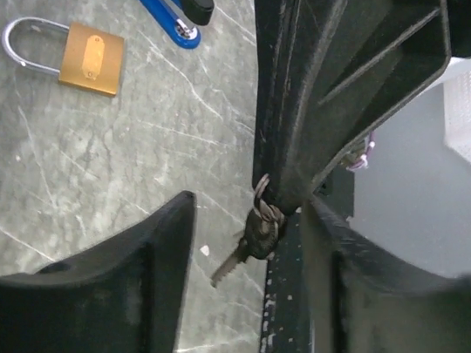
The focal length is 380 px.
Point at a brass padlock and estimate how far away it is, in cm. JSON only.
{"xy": [93, 50], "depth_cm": 35.6}
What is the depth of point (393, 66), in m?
0.13
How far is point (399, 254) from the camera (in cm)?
52.3
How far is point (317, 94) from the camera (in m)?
0.11
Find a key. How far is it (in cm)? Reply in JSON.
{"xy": [265, 218], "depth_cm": 12.2}
